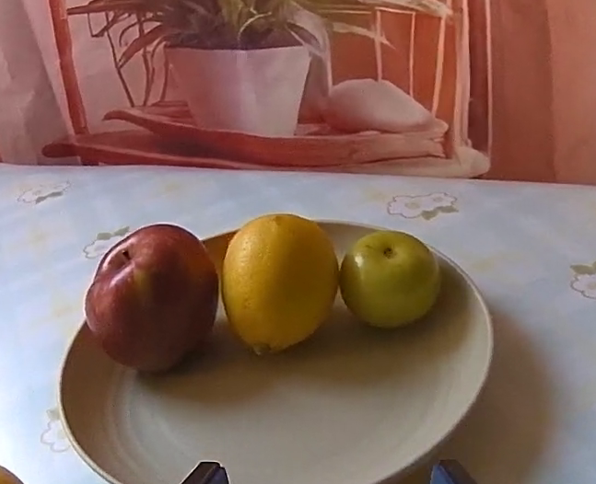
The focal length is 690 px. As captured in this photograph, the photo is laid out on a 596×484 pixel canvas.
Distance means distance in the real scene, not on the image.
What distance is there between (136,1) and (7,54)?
7.11 inches

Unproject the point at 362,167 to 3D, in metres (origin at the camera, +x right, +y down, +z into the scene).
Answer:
(0.057, -0.067, 0.608)

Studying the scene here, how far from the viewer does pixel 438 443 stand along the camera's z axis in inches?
9.45

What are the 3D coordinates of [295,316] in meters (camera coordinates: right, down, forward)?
(-0.001, 0.034, 0.308)

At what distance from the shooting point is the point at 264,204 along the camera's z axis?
0.475 m

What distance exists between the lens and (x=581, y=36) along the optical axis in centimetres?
49.2

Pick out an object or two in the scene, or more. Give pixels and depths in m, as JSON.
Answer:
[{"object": "yellow lemon", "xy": [281, 281], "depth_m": 0.305}, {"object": "cream plate", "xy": [270, 435], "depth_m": 0.286}, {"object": "red apple", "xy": [152, 297], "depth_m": 0.302}, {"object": "green apple", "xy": [390, 279], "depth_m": 0.311}]

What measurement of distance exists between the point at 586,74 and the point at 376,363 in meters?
0.336

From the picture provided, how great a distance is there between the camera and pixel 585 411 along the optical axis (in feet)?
0.900

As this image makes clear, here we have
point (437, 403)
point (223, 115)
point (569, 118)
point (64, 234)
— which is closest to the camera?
point (437, 403)

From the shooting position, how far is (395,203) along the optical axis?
1.481 feet

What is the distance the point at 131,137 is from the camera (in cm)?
69.3

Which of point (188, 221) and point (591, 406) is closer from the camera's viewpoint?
point (591, 406)

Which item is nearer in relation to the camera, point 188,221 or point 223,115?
point 188,221

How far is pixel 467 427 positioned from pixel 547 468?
41 millimetres

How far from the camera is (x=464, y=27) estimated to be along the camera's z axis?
20.35 inches

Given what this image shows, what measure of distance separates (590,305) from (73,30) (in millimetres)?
543

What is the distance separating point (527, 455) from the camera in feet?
0.855
